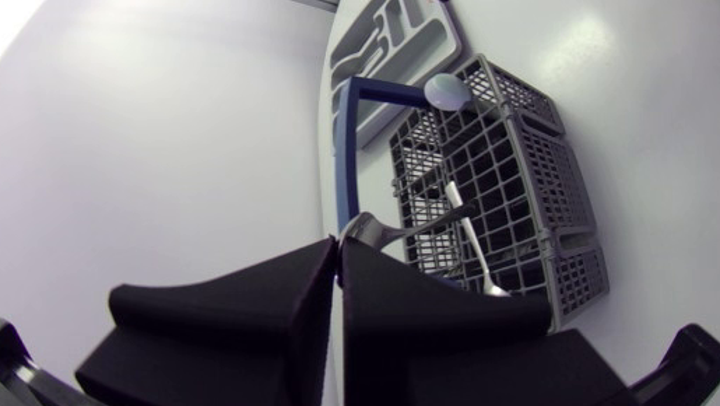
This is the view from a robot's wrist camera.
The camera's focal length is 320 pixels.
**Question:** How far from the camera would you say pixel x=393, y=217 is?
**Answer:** 21.1 in

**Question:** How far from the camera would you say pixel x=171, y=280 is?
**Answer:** 23.7 in

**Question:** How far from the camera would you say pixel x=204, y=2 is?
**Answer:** 36.8 in

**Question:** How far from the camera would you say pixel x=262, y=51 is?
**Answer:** 38.3 in

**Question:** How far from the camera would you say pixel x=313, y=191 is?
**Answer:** 34.0 in

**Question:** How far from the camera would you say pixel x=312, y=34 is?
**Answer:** 44.1 in

